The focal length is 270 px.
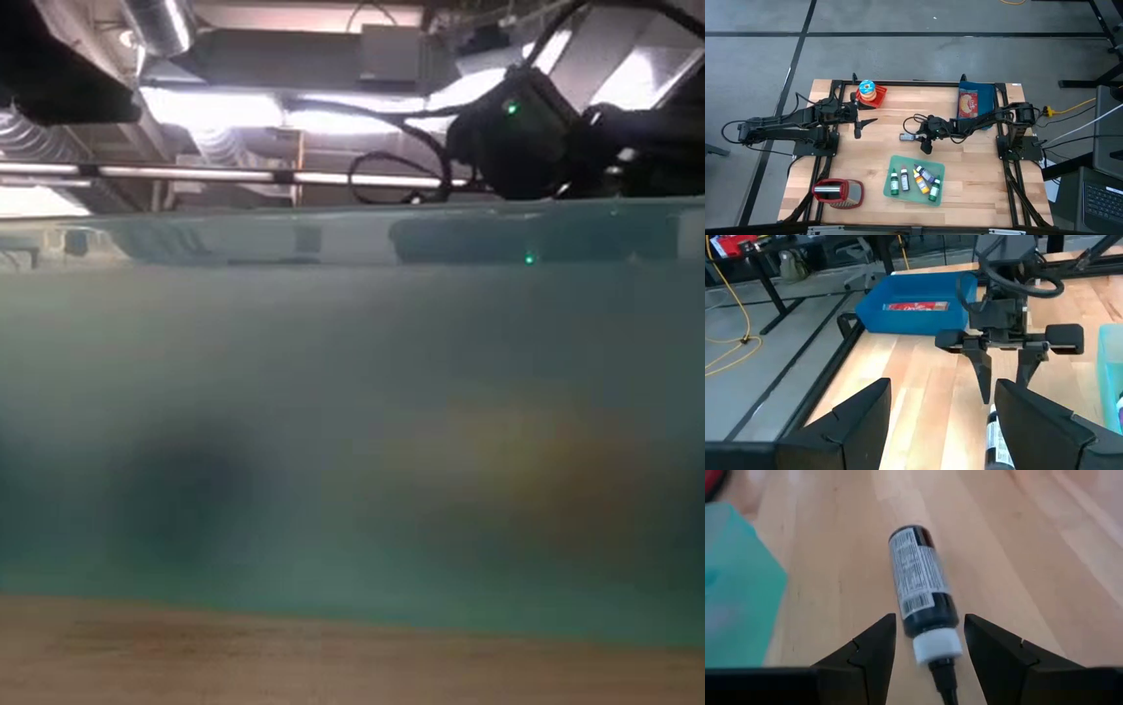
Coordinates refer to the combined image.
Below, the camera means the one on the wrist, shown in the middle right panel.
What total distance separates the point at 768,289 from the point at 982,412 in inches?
118.19

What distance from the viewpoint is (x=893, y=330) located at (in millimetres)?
609

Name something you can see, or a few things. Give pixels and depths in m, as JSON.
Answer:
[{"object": "bottle", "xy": [998, 450], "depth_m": 0.315}]

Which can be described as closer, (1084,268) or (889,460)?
(889,460)

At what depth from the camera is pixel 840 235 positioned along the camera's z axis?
76.94 inches

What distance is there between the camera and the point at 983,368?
1.185ft

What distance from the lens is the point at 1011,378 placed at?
43.7cm

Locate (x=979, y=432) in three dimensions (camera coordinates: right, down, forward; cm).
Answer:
(9.1, 11.2, 37.5)

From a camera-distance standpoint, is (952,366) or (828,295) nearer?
(952,366)

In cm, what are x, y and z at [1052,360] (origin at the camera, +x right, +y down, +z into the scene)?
(23.4, 1.4, 44.7)

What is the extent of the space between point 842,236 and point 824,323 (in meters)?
0.896

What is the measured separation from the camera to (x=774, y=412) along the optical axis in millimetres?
1708

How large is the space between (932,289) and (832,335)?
71.25 inches

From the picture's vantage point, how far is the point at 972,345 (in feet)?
1.197

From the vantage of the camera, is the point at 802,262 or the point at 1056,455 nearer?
the point at 1056,455

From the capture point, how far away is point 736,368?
224.9 centimetres

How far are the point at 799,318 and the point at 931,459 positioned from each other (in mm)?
2746

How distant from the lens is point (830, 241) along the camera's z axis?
1981 mm
